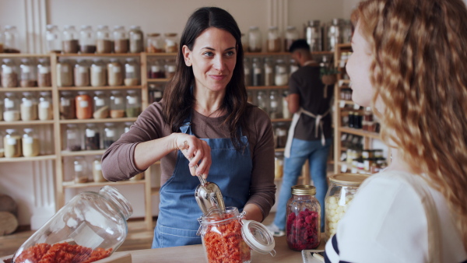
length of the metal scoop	20 cm
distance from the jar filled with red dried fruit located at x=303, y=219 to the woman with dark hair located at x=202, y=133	43 cm
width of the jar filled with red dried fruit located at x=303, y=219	9 cm
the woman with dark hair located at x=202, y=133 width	40 cm
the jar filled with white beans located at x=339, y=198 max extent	18 cm
